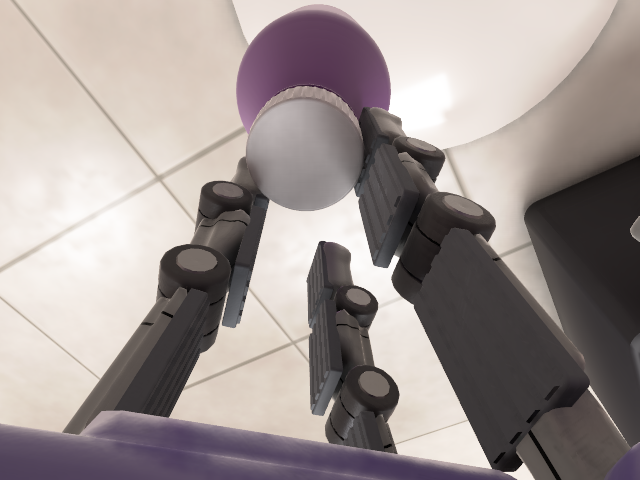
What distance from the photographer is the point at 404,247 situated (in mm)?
96

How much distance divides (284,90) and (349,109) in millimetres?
20

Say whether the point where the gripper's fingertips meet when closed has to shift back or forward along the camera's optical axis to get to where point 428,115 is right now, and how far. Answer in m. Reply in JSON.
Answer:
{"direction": "forward", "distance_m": 0.301}

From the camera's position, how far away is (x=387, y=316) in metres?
0.623

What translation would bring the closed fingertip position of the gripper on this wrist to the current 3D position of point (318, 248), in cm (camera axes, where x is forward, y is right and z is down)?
(2.5, 0.6, 1.0)

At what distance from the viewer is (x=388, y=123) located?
0.132 meters

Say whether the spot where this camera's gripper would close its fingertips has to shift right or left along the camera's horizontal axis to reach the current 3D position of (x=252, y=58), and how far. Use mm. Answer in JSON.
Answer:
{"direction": "left", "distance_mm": 21}

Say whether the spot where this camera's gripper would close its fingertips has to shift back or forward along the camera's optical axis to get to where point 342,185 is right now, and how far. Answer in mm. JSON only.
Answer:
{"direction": "back", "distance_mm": 18}

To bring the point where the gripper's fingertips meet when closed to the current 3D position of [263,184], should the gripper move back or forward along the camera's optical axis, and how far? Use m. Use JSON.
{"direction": "back", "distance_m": 0.018}

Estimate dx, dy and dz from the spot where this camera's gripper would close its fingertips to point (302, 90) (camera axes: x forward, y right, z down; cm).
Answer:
(-2.1, 0.1, -3.6)

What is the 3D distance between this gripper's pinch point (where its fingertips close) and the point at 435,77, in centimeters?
33.9

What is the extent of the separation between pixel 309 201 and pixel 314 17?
0.089 m

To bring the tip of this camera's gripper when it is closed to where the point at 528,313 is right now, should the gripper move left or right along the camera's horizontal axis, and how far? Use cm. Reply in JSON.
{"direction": "right", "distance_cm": 3.6}

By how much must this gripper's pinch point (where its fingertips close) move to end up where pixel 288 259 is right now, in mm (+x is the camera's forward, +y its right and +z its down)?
(423, -34, 32)

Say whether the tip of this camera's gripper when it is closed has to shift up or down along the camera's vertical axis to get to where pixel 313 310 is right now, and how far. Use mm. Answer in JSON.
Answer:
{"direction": "down", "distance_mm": 31}

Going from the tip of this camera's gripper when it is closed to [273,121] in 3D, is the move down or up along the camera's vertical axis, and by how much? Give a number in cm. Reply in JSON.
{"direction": "up", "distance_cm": 2.6}

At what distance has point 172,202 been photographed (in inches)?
20.64

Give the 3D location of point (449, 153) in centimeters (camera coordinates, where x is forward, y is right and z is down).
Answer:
(49.6, 14.5, -9.7)

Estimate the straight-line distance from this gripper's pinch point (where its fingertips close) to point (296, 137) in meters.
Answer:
0.033
